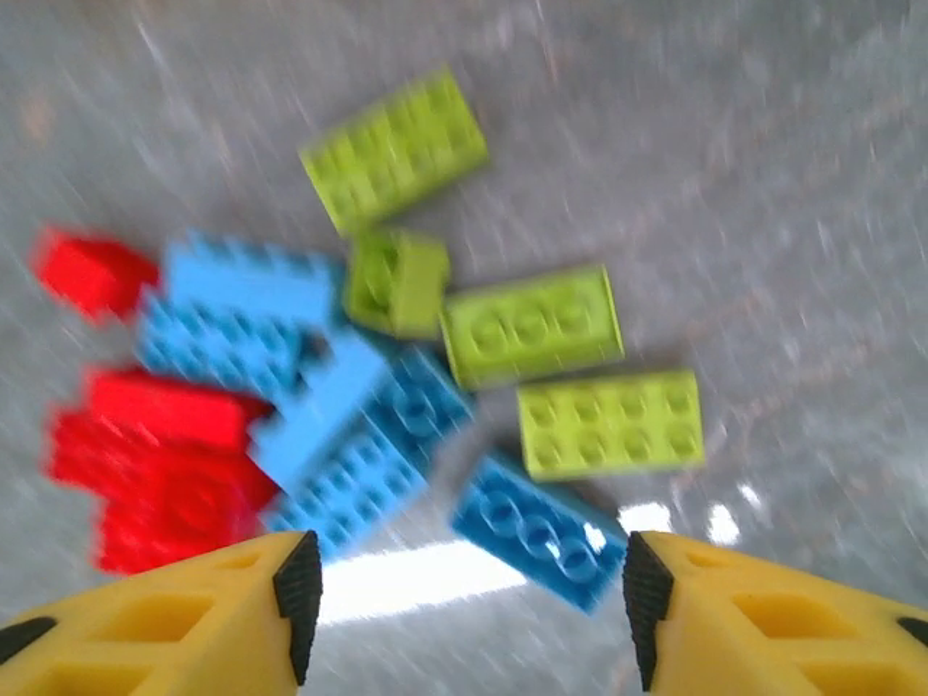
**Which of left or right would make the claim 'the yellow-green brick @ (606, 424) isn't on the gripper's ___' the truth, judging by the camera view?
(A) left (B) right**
A

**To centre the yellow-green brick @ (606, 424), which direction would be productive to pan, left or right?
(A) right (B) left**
A

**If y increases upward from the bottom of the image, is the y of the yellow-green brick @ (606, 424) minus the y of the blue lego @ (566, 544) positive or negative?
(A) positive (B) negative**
A

